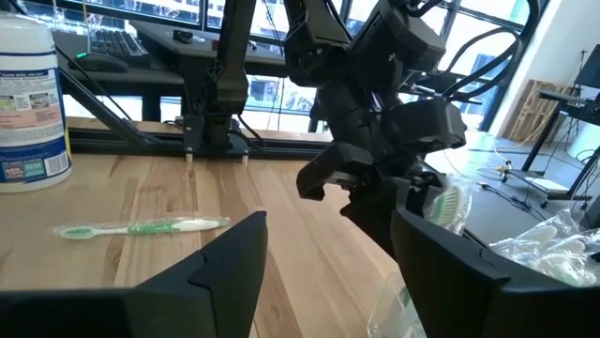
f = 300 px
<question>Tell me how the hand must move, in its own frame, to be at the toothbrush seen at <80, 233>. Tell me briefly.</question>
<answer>Shift 27.7 centimeters left, 14.0 centimeters down and 20.8 centimeters forward.</answer>
